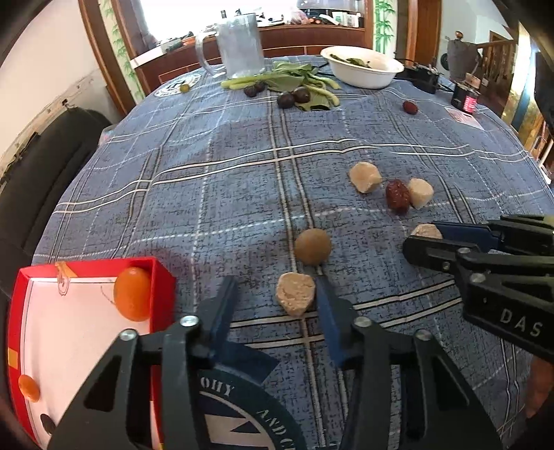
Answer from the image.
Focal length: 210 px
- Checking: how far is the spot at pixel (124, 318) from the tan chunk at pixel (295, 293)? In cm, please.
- 12.6 centimeters
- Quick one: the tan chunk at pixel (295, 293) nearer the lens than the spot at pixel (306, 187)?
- yes
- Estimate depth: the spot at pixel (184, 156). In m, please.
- 0.215 meters
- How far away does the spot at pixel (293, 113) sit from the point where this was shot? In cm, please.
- 23.6 centimeters
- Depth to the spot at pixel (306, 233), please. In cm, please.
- 12.8 centimeters
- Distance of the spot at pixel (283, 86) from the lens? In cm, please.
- 28.9 centimeters
